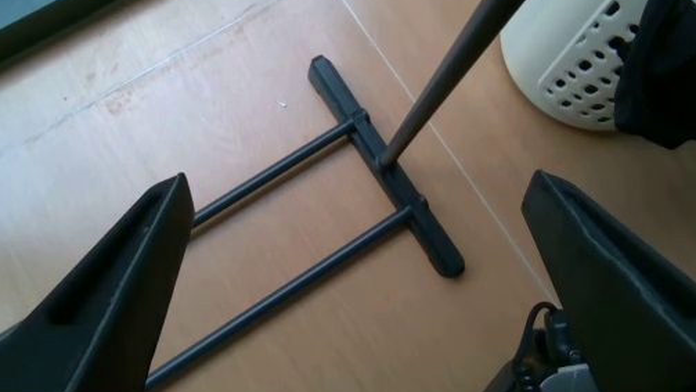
What's the camera depth reading for the point at (548, 21) (m)?
Answer: 0.629
What's the camera depth reading for the point at (285, 22) (m)?
Answer: 0.785
What's the camera depth reading for the point at (655, 161) (m)?
Answer: 0.794
What's the camera depth reading for the point at (180, 366) (m)?
Answer: 0.661
